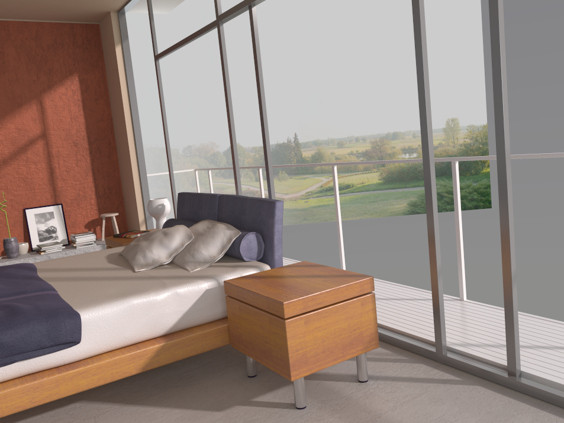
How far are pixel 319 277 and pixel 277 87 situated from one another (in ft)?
69.4

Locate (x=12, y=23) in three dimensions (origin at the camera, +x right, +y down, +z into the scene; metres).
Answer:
(-3.33, -2.33, 6.53)

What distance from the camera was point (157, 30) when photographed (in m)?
23.5

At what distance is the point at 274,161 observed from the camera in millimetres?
23626

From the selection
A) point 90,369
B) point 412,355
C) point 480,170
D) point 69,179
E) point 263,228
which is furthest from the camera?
point 480,170

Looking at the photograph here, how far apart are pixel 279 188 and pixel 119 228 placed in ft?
54.5

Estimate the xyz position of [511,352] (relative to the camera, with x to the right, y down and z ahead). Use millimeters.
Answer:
(1117, 687, 2545)

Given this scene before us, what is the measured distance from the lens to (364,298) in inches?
106

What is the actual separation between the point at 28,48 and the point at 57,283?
14.8ft

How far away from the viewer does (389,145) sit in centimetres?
2291

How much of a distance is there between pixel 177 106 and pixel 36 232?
1788 centimetres

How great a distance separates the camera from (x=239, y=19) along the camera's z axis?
904 inches

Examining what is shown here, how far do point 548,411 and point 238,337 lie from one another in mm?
1554

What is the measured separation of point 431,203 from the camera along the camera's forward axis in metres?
2.78

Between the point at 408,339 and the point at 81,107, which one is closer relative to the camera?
the point at 408,339

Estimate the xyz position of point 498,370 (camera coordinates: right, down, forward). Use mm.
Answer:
(1088, 798, 2629)

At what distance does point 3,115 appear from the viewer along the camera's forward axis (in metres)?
6.53

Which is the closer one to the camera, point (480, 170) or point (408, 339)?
point (408, 339)

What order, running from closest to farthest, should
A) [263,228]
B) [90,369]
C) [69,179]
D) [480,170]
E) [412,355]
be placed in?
[90,369]
[412,355]
[263,228]
[69,179]
[480,170]

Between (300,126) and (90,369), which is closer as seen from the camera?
(90,369)

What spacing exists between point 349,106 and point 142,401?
21.2 m

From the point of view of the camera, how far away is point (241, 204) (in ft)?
12.2

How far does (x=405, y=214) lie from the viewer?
2324 centimetres
